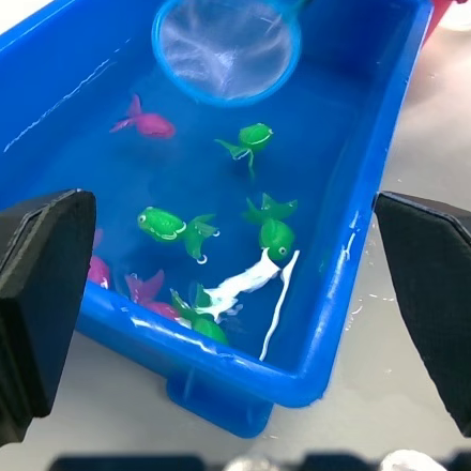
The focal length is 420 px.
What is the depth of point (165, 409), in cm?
18.3
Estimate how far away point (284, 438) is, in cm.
18.5
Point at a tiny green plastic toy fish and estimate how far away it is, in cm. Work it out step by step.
Location: (253, 138)
Endpoints: (234, 159), (267, 125)
Size in the image = sqrt((267 - 234)**2 + (159 - 125)**2) = 47 px
Actual size ~ 2.8 cm
Depth = focal length * actual size / size in the image = 420 * 2.8 / 47 = 25.0 cm
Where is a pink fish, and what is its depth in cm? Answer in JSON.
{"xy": [151, 123], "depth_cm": 25.8}
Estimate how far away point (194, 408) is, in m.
0.18
